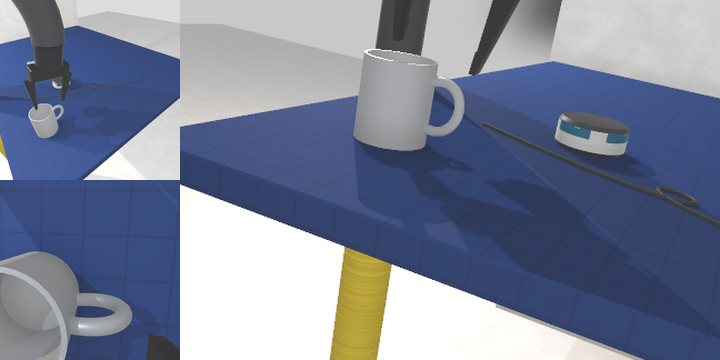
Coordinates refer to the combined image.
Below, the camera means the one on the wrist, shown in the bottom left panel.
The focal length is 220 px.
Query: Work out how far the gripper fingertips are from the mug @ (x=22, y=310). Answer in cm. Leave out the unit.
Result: 10.3
